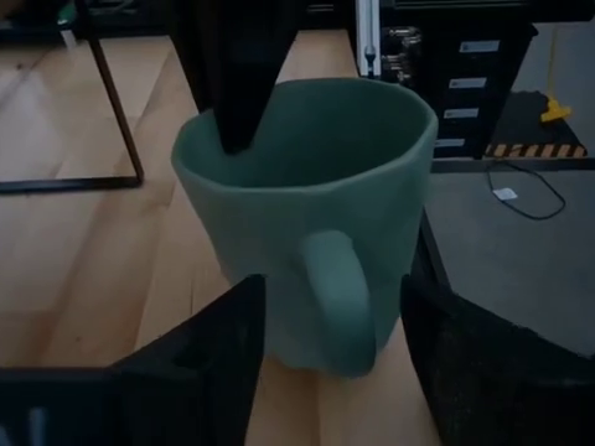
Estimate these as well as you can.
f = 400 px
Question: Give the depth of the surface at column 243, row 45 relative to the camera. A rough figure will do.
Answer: ~15 cm

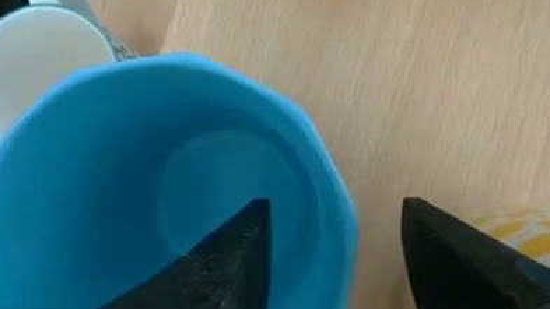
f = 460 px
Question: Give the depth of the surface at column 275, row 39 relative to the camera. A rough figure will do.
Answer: ~19 cm

